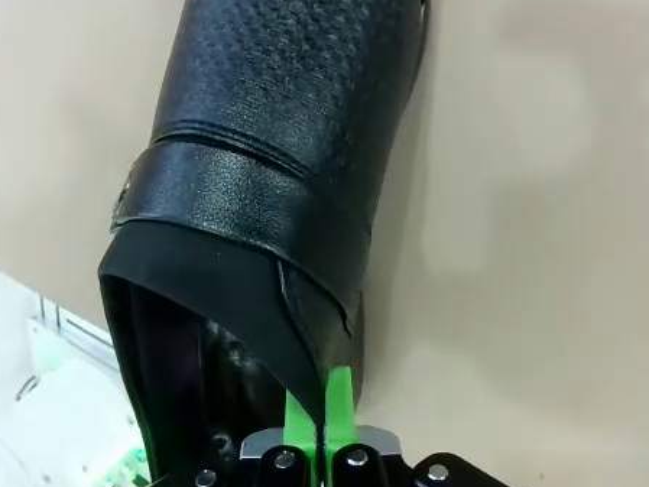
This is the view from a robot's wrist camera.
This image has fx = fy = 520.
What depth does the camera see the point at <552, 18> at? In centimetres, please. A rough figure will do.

Roughly 16 centimetres.

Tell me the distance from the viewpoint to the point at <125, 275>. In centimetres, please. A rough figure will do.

Roughly 12 centimetres.

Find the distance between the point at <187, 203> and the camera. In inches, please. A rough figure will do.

Roughly 5 inches.

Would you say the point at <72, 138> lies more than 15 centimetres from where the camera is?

Yes.

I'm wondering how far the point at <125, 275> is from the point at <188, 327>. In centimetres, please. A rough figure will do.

Roughly 4 centimetres.

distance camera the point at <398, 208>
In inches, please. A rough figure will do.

Roughly 8 inches.

